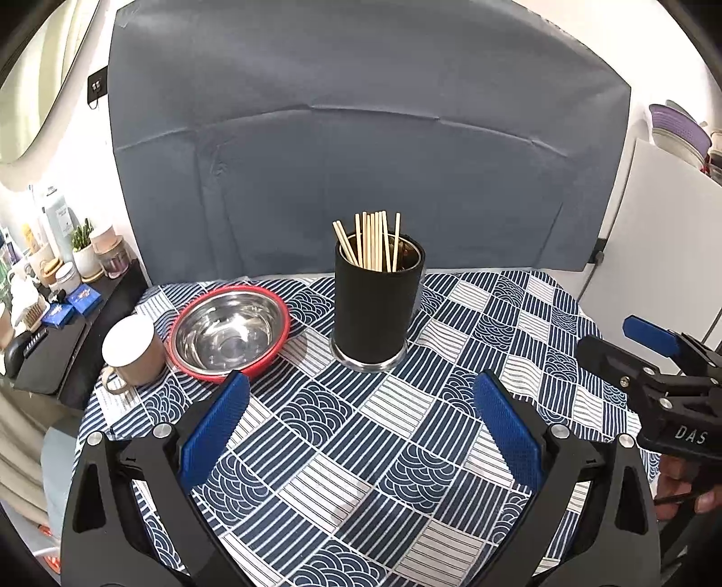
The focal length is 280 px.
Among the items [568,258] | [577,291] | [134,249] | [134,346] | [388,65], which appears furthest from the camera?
[577,291]

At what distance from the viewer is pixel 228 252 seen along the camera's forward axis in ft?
1.59

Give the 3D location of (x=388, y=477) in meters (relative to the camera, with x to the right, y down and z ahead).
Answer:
(0.033, 0.206, 0.263)

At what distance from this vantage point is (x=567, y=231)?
564mm

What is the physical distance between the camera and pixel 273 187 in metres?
0.42

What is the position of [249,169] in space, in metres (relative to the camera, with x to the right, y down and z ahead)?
(-0.179, -0.204, 0.396)

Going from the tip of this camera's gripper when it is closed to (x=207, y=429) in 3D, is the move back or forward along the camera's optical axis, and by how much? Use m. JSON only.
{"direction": "back", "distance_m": 0.057}

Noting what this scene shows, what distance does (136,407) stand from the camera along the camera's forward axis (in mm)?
280

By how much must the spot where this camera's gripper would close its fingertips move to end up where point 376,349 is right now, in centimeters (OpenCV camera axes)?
(2.3, 3.9, 23.4)

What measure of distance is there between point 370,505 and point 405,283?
252 mm

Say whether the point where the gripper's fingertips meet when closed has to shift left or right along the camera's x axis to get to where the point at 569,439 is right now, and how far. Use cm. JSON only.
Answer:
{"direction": "right", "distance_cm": 6.4}

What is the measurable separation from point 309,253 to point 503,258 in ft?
1.45

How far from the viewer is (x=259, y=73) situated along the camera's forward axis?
0.982ft

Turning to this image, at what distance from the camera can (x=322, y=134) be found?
38.0cm

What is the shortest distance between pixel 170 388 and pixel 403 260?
38.0 cm

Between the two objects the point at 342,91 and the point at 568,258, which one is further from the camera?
the point at 568,258

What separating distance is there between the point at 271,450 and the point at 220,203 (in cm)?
39.6

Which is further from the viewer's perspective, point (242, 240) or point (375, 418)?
point (242, 240)

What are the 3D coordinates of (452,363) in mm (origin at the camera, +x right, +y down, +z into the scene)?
(143, 106, 400)

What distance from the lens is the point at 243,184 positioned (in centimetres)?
41.0

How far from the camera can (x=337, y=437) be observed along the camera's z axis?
0.30 metres

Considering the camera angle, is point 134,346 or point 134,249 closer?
point 134,346

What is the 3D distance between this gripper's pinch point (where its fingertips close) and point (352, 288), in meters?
0.19

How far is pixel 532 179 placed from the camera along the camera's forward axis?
0.47m

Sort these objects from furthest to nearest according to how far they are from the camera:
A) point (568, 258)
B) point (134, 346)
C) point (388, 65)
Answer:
point (568, 258) → point (388, 65) → point (134, 346)

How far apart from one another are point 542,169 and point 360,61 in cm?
42.0

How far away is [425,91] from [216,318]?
49.3 cm
